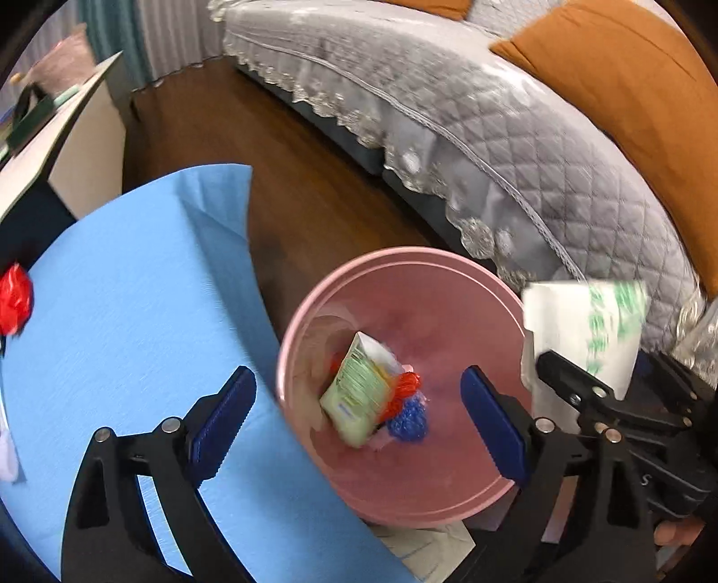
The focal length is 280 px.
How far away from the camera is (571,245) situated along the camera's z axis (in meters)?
0.279

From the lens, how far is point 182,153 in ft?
2.293

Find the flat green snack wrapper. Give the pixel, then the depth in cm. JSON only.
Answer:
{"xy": [359, 390], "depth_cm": 34.7}

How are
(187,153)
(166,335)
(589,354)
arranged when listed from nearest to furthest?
1. (589,354)
2. (166,335)
3. (187,153)

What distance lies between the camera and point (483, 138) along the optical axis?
1.021 ft

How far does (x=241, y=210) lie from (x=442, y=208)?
348mm

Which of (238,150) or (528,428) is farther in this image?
(238,150)

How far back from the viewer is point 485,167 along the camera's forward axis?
1.101 feet

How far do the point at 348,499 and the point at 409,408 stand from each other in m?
0.275

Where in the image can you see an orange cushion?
[628,99]

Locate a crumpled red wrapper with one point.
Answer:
[16, 298]

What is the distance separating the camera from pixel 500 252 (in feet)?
1.298

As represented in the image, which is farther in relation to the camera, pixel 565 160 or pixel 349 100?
pixel 349 100

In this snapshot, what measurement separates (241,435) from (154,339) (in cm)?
9.5

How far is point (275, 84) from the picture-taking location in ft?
2.332

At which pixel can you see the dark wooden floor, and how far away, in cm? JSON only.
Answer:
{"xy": [314, 193], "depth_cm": 64.6}

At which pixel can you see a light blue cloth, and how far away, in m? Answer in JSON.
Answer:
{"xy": [135, 314], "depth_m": 0.163}

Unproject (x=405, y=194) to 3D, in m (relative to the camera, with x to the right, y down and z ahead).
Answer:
(0.101, -0.213, 0.573)

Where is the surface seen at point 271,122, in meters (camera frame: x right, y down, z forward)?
(-0.302, -0.584, 0.787)

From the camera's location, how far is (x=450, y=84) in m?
0.298

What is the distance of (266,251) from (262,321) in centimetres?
31.7

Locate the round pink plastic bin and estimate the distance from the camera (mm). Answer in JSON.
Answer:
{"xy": [404, 493], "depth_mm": 209}

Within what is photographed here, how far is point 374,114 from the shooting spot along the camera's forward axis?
1.481 ft
